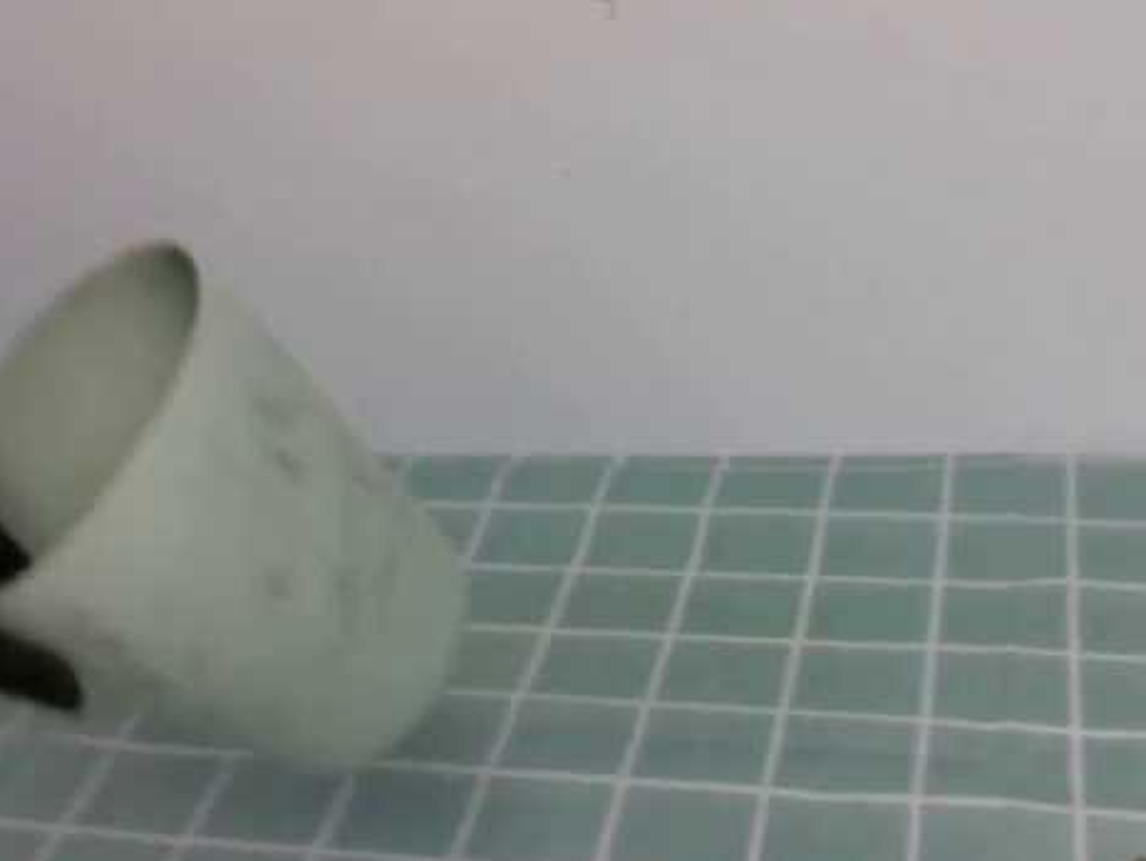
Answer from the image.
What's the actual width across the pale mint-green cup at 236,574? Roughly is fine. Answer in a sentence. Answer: In reality, the pale mint-green cup at 236,574 is 78 mm wide.
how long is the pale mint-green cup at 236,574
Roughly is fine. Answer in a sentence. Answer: The real-world length of the pale mint-green cup at 236,574 comes to approximately 120 mm.
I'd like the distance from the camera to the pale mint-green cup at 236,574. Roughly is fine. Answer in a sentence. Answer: The distance between the lens and the pale mint-green cup at 236,574 is 290 mm.
